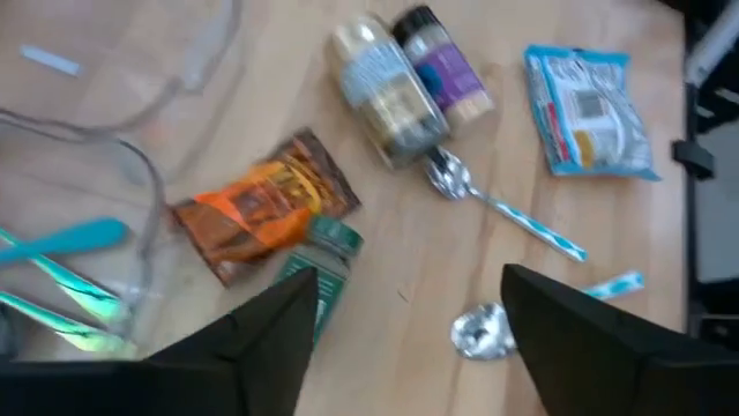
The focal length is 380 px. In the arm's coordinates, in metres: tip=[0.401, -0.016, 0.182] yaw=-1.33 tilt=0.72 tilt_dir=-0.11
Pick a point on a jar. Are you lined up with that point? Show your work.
Jar: at (333, 273)
Where the gripper would land if it went straight down: (316, 312)
Error right in the picture ≈ 0.005 m
Error up in the picture ≈ 0.023 m
Picture right, in the arm's axes = (cos(yaw), sin(yaw)) = (cos(-1.33), sin(-1.33)) = (0.238, -0.971)
Picture up, in the arm's axes = (-sin(yaw), cos(yaw)) = (0.971, 0.238)
Move = error right × picture right + error up × picture up = 0.005 × (0.238, -0.971) + 0.023 × (0.971, 0.238) = (0.024, 0.001) m
New position = tip + move = (0.401, -0.016) + (0.024, 0.001) = (0.425, -0.015) m
Length of the move = √(0.024² + 0.001²) = 0.024 m
Lined up (within 0.02 m)? 0.024 ≥ 0.02, so no
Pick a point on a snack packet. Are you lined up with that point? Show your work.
Snack packet: at (265, 205)
Where the gripper would land if it went straight down: (316, 312)
Error right in the picture ≈ -0.043 m
Error up in the picture ≈ 0.072 m
Picture right, in the arm's axes = (cos(yaw), sin(yaw)) = (cos(-1.33), sin(-1.33)) = (0.238, -0.971)
Picture up, in the arm's axes = (-sin(yaw), cos(yaw)) = (0.971, 0.238)
Move = error right × picture right + error up × picture up = -0.043 × (0.238, -0.971) + 0.072 × (0.971, 0.238) = (0.060, 0.059) m
New position = tip + move = (0.401, -0.016) + (0.060, 0.059) = (0.461, 0.043) m
Length of the move = √(0.060² + 0.059²) = 0.084 m
Lined up (within 0.02 m)? 0.084 ≥ 0.02, so no
